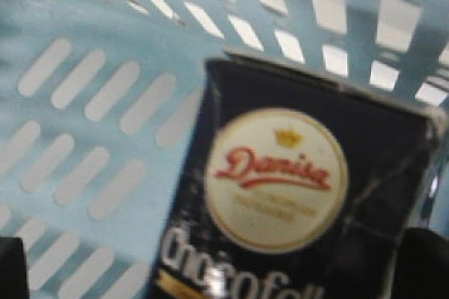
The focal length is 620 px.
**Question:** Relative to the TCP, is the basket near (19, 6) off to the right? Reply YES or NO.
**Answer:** NO.

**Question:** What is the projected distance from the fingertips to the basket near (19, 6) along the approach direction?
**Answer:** 20.9 cm.

